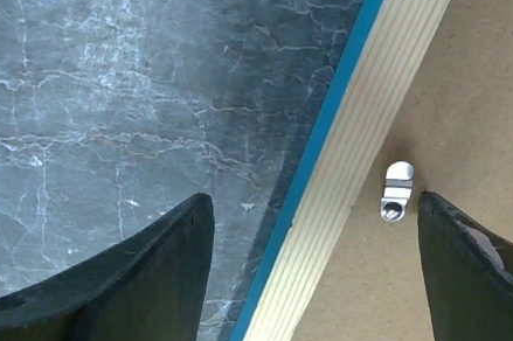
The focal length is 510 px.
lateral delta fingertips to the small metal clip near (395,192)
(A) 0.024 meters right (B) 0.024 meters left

(A) 0.024 meters right

